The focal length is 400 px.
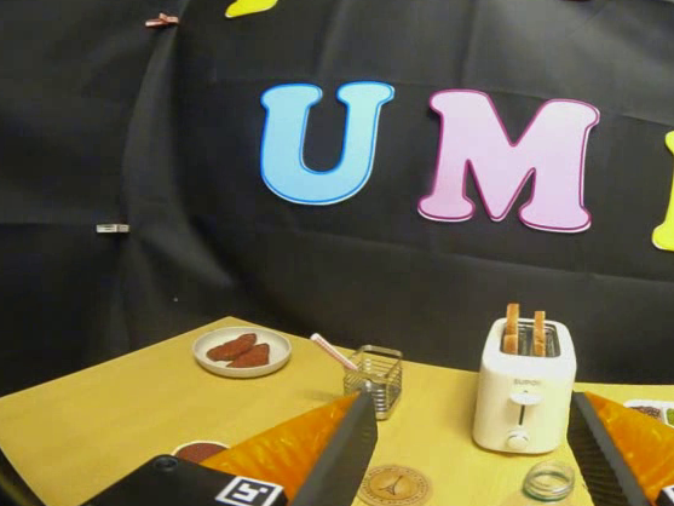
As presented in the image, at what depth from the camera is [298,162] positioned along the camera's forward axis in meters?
0.872

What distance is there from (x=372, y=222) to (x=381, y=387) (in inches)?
15.88

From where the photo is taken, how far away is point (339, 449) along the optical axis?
0.106 metres

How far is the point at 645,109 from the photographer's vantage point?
557 mm

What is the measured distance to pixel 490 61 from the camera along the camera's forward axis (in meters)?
0.675

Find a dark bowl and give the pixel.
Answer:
(199, 450)

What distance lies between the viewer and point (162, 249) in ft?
3.602

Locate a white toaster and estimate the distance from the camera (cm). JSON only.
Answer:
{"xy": [523, 390], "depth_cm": 40.3}

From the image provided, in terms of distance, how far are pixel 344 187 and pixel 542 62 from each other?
1.674 ft

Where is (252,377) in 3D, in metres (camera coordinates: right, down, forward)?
(-0.168, 0.250, 0.683)

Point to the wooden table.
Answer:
(107, 412)

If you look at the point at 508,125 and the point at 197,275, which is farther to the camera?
the point at 197,275

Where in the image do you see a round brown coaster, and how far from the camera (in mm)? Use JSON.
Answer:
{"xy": [395, 486], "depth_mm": 381}

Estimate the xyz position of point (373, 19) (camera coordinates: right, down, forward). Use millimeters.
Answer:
(33, -604, 767)

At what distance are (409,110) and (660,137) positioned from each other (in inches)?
20.58

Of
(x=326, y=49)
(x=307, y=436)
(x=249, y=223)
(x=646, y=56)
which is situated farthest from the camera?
(x=249, y=223)

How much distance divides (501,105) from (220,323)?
0.838 m

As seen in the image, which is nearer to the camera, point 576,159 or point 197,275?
point 576,159

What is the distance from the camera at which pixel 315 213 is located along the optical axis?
34.39 inches

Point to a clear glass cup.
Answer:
[375,380]

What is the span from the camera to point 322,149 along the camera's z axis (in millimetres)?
844

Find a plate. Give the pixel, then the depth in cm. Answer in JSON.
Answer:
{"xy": [242, 351], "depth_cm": 75.0}

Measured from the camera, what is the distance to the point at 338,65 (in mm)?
810
